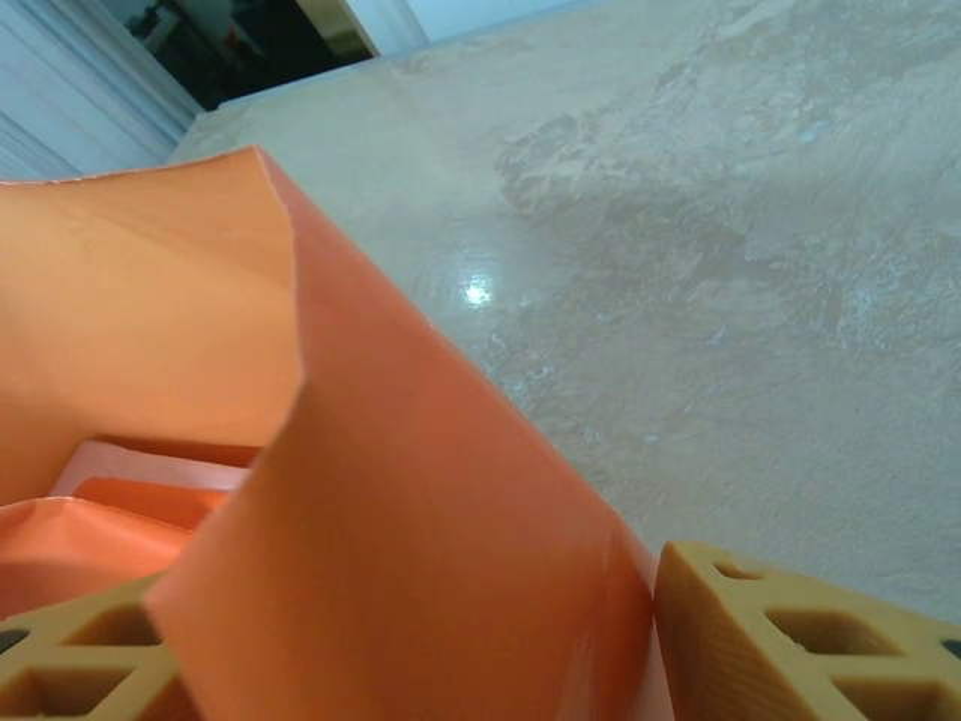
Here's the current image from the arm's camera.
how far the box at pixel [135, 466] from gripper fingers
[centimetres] 8.9 centimetres
